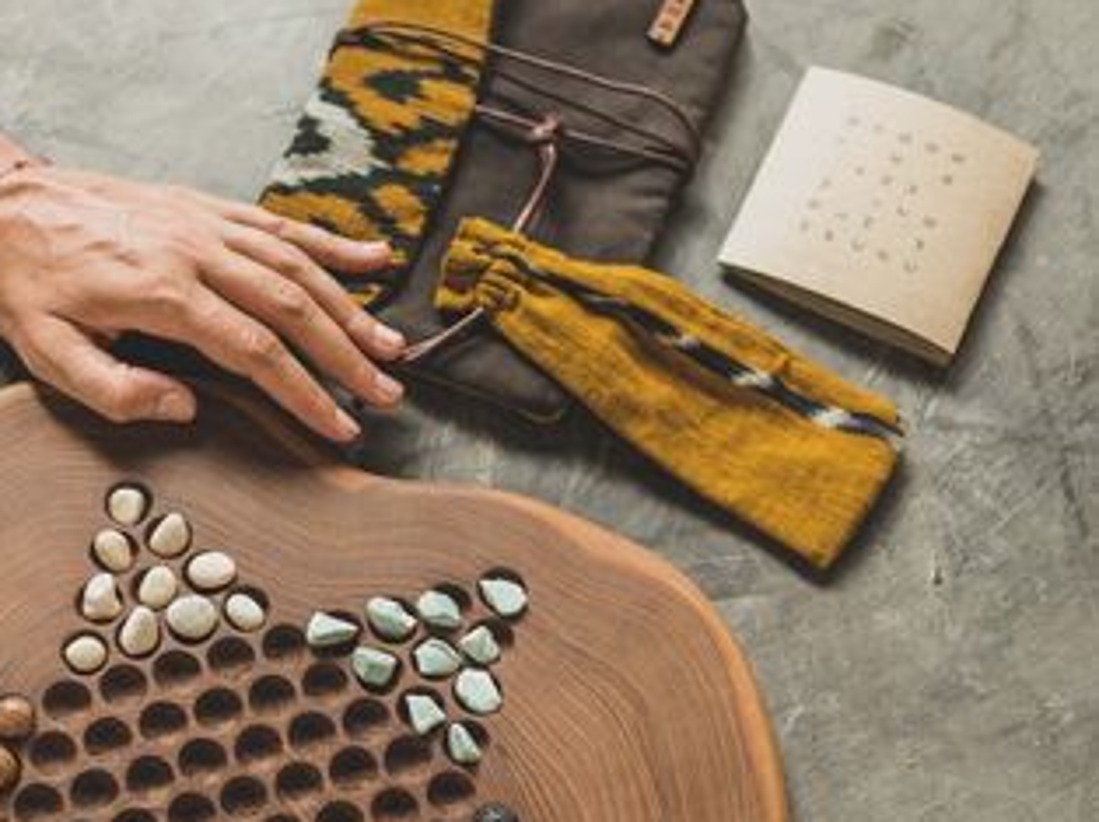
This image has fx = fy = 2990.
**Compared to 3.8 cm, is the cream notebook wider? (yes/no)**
Yes

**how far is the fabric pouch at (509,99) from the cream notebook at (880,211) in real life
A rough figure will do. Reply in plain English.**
Straight line: 14 cm.

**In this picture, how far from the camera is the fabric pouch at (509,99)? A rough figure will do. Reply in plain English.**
Roughly 110 cm from the viewpoint.

